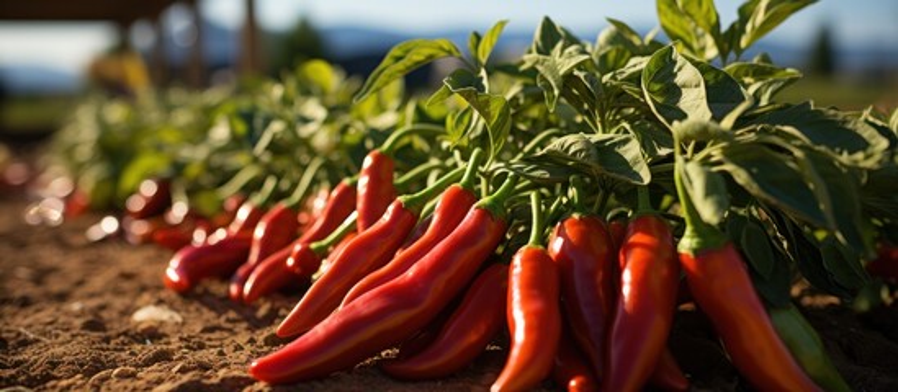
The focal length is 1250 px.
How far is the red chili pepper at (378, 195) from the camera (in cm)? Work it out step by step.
Endpoints: (374, 149), (374, 223)
Real size ≈ 4.1 cm
Apparent size = 223 - 149 = 74 px
Depth = focal length × real size / apparent size = 1250 × 4.1 / 74 = 69.3 cm
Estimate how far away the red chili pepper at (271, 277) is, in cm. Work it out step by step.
Endpoints: (294, 245), (244, 301)
Real size ≈ 4.4 cm
Apparent size = √((294 - 244)² + (301 - 245)²) = 75 px
Depth = focal length × real size / apparent size = 1250 × 4.4 / 75 = 73.3 cm
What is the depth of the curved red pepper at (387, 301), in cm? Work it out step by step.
Endpoints: (272, 383), (504, 221)
Real size ≈ 12.8 cm
Apparent size = √((504 - 272)² + (383 - 221)²) = 283 px
Depth = focal length × real size / apparent size = 1250 × 12.8 / 283 = 56.5 cm
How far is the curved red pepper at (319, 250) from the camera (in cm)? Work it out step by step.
Endpoints: (351, 226), (302, 276)
Real size ≈ 3.9 cm
Apparent size = √((351 - 302)² + (276 - 226)²) = 70 px
Depth = focal length × real size / apparent size = 1250 × 3.9 / 70 = 69.6 cm
